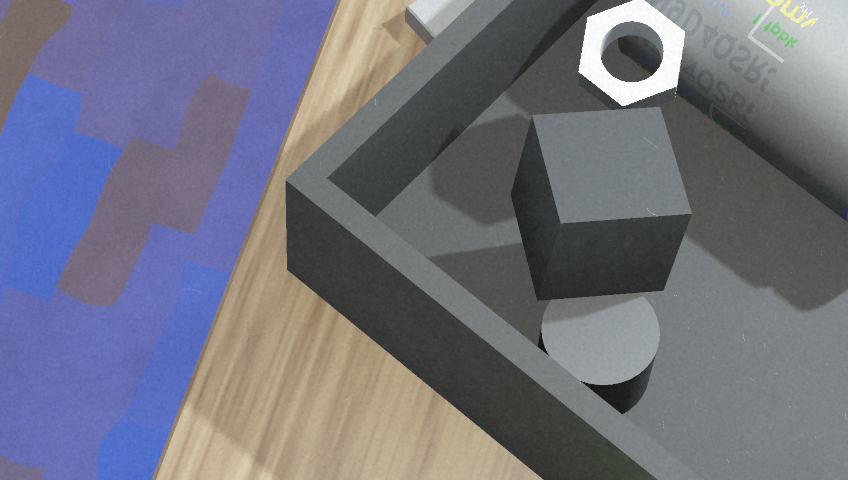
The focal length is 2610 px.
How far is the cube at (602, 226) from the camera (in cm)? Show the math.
Real size ≈ 7.1 cm
Opposite edges: (593, 111), (608, 294)
Apparent size = √((608 - 593)² + (294 - 111)²) = 184 px
Depth = focal length · real size / apparent size = 2610 · 7.1 / 184 = 100.7 cm
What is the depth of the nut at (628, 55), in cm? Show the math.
Real size ≈ 3.8 cm
Opposite edges: (583, 48), (680, 63)
Apparent size = √((680 - 583)² + (63 - 48)²) = 98 px
Depth = focal length · real size / apparent size = 2610 · 3.8 / 98 = 101.2 cm
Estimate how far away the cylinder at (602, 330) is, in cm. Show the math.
Real size ≈ 4.4 cm
Opposite edges: (562, 299), (651, 370)
Apparent size = √((651 - 562)² + (370 - 299)²) = 114 px
Depth = focal length · real size / apparent size = 2610 · 4.4 / 114 = 100.7 cm
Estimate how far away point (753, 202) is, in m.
1.072
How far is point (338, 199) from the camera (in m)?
0.983
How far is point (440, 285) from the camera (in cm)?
96.8
